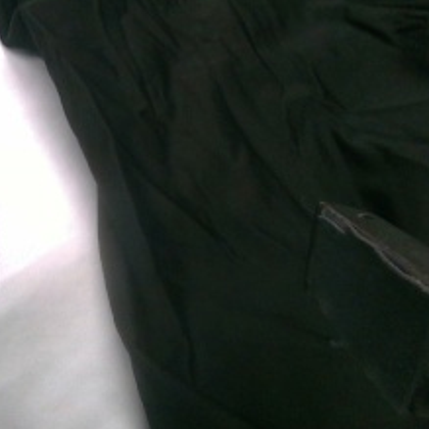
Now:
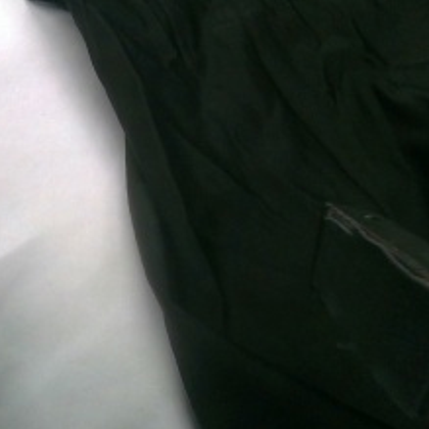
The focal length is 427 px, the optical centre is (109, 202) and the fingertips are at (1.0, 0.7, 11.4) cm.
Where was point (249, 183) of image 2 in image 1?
[215, 228]
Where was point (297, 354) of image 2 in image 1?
[259, 396]
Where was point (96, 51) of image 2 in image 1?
[68, 102]
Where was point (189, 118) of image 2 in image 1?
[157, 166]
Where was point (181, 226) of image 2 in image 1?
[148, 274]
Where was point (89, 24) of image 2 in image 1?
[61, 76]
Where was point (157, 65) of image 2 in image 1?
[128, 114]
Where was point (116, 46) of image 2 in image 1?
[87, 98]
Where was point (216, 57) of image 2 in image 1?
[185, 105]
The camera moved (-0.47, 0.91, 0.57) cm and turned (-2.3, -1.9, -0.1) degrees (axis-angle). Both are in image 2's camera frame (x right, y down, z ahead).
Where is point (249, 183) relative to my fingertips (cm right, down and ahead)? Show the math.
In image 1: (215, 228)
Lens distortion: small
With the camera's turn undone = (215, 228) rotated by (2.3, 1.9, 0.1) degrees = (230, 211)
Shift in y = 211 - 183 = 28 px
Pixels from centre = 211 - 202 = 9 px
Depth = (focal length · move down - pixels from centre · move ahead) / shift = (427 · 0.91 - 9 · 0.57) / 28 = (388.57 - 5.13) / 28 = 383.44 / 28 = 13.7 cm
Right of the camera = (x - centre x) · depth / focal length = (249 - 109) · 13.7 / 427 = 4.5 cm
Down from the camera = (y - centre y) · depth / focal length = (183 - 202) · 13.7 / 427 = -0.6 cm
Offset = (right, down, depth) - fingertips = (4.5, -0.6, 13.7) - (1.0, 0.7, 11.4) = (3.5, -1.3, 2.3) cm
Is that point where the fingertips would close? no
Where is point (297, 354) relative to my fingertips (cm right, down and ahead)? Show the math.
In image 1: (259, 396)
Lens distortion: small
With the camera's turn undone = (259, 396) rotated by (2.3, 1.9, 0.1) degrees = (272, 378)
Shift in x = 272 - 297 = -25 px
Pixels from centre = 272 - 109 = 163 px
Depth = (focal length · move right - pixels from centre · move ahead) / shift = (427 · (-0.47) - 163 · 0.57) / (-25) = (-200.69 - 92.91) / (-25) = -293.6 / (-25) = 11.7 cm
Right of the camera = (x - centre x) · depth / focal length = (297 - 109) · 11.7 / 427 = 5.2 cm
Down from the camera = (y - centre y) · depth / focal length = (354 - 202) · 11.7 / 427 = 4.2 cm
Offset = (right, down, depth) - fingertips = (5.2, 4.2, 11.7) - (1.0, 0.7, 11.4) = (4.2, 3.5, 0.3) cm
Is that point where the fingertips would close? no
